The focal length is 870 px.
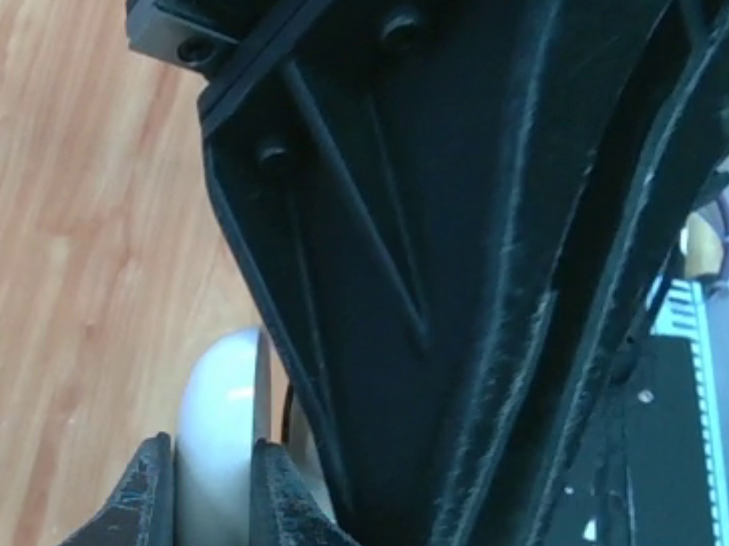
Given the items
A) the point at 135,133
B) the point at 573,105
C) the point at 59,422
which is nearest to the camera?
the point at 573,105

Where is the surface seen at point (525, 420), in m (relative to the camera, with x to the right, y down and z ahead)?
(0.022, 0.021, 0.124)

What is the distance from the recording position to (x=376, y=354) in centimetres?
12.9

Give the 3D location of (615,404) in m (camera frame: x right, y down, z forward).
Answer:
(0.164, 0.089, 0.605)

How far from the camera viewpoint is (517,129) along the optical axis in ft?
0.358

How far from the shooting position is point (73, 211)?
1.932 feet

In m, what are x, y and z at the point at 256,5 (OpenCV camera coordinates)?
(-0.018, -0.042, 0.141)

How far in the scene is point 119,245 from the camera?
0.583m

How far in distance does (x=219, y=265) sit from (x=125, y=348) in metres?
0.090

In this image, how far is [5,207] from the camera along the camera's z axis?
0.577 meters

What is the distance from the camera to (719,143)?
133 mm

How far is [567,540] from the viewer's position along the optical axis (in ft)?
1.799

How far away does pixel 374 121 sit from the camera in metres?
0.136

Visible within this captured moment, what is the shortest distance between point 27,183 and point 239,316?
0.591ft

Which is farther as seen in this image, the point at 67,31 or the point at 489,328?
the point at 67,31

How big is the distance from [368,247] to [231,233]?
0.025m

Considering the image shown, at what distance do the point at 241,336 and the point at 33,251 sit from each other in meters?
0.464

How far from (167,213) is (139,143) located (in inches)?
2.55

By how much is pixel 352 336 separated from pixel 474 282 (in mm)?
23

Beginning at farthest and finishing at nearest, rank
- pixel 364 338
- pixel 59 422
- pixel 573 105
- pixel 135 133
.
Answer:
pixel 135 133 → pixel 59 422 → pixel 364 338 → pixel 573 105

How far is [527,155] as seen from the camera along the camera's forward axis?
0.361 feet
